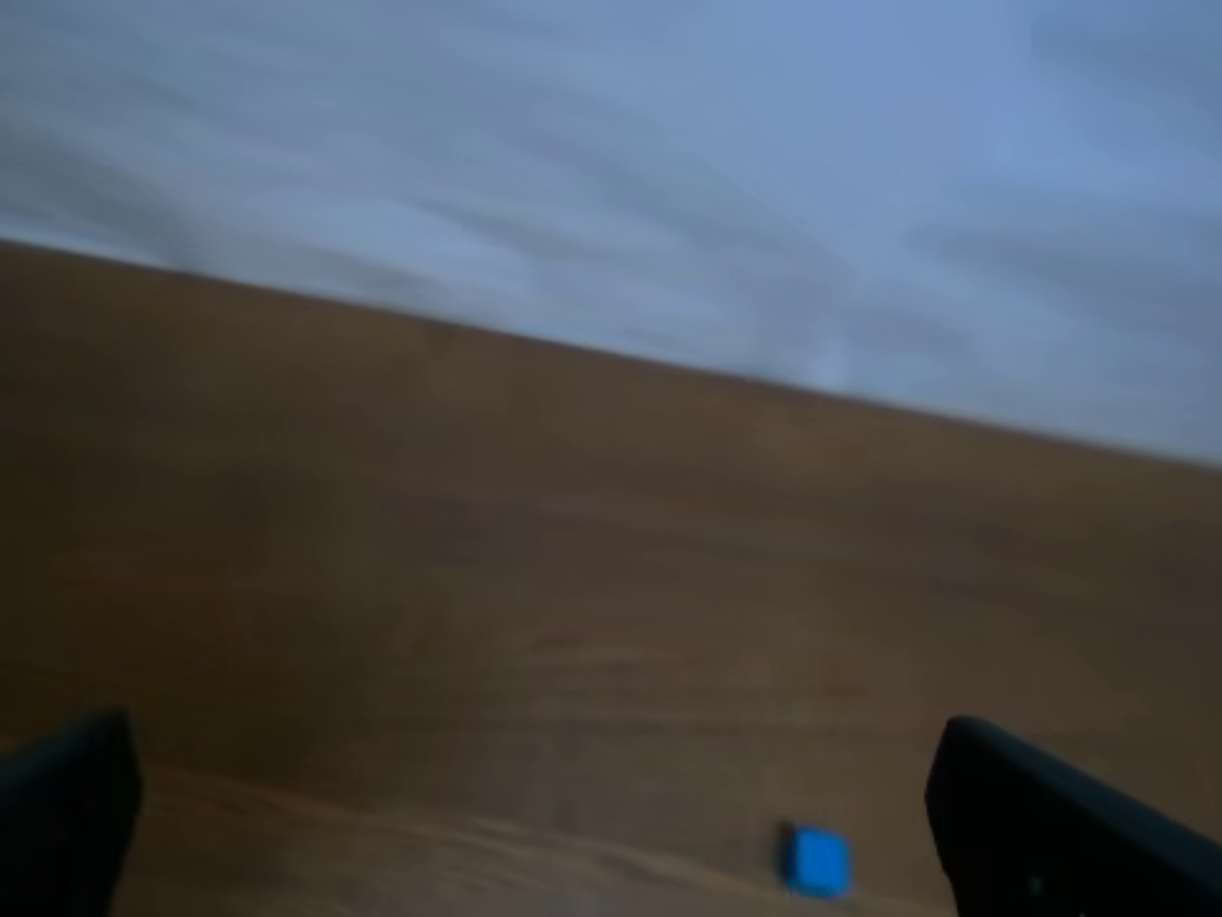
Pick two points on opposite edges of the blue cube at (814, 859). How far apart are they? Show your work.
Physical size ≈ 3.8 cm
Endpoints: (780, 857), (851, 863)
Size in the image = sqrt((851 - 780)^2 + (863 - 857)^2) = 71 px
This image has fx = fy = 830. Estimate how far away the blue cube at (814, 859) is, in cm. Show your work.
Depth = focal length * physical size / size in the image = 830 * 3.8 / 71 = 44.4 cm
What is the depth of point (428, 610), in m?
0.530
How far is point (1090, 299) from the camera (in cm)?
58.7
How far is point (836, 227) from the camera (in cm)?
57.3
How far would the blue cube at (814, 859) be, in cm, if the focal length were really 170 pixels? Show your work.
Depth = focal length * physical size / size in the image = 170 * 3.8 / 71 = 9.1 cm
